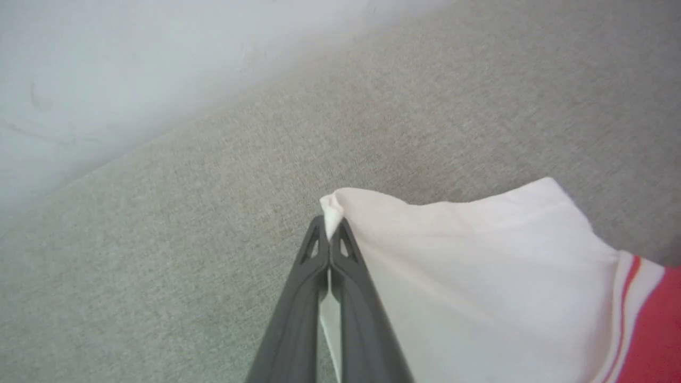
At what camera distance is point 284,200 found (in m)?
0.152

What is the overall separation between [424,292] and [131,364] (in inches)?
5.69

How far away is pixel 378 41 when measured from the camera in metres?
0.203

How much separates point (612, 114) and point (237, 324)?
9.74 inches

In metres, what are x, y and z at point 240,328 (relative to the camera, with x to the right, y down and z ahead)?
(-0.047, 0.069, 0.124)

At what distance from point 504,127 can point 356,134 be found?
90mm

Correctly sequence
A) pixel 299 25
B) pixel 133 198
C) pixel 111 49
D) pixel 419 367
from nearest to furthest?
pixel 419 367, pixel 133 198, pixel 111 49, pixel 299 25

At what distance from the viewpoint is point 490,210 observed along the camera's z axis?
137mm

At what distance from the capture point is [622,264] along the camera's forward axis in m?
0.118

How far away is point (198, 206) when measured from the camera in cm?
15.6

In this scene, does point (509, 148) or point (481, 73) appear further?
point (481, 73)

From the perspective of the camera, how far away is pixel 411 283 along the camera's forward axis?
0.407ft

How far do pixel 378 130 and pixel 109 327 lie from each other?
0.601 ft

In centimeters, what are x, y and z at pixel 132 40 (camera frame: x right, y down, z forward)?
(-17.6, -12.4, 21.7)

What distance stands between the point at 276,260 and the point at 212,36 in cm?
22.7

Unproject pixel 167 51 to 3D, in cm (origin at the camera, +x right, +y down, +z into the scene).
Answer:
(-15.8, -12.3, 23.9)

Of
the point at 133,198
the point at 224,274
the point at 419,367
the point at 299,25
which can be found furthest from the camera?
the point at 299,25

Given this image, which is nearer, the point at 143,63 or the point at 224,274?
the point at 224,274

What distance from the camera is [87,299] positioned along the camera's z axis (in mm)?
137

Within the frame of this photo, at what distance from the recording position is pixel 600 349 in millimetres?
105

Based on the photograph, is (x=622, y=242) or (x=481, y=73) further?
(x=481, y=73)

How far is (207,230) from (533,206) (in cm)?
17.8

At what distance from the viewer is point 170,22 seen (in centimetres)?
21.8
